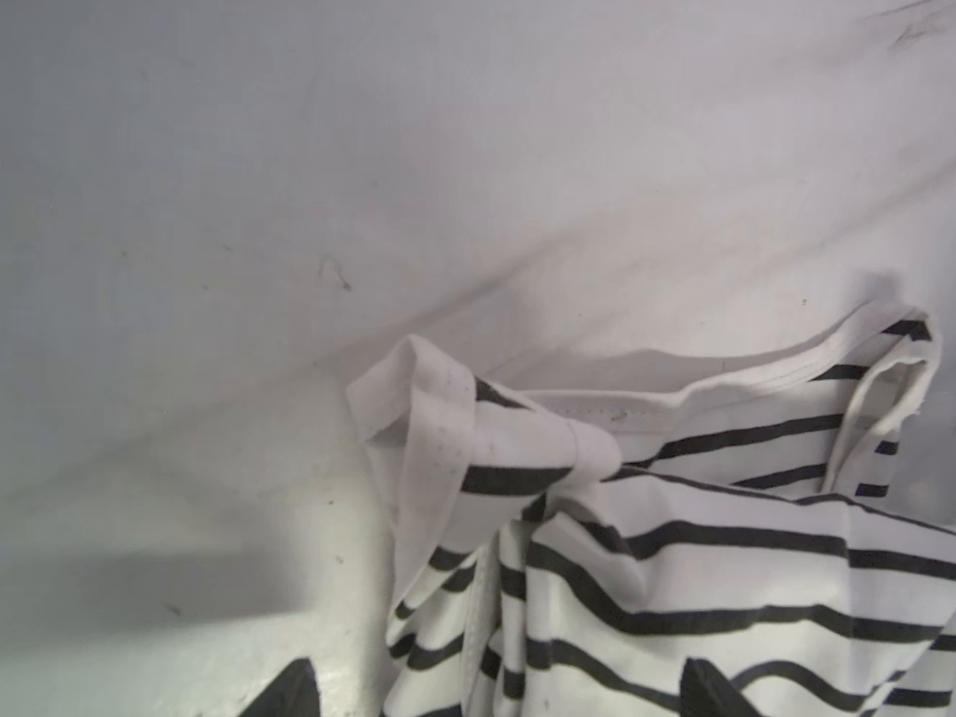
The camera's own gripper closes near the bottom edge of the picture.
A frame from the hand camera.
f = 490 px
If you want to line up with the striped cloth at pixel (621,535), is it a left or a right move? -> right
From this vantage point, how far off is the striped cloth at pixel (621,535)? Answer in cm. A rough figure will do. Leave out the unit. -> 11
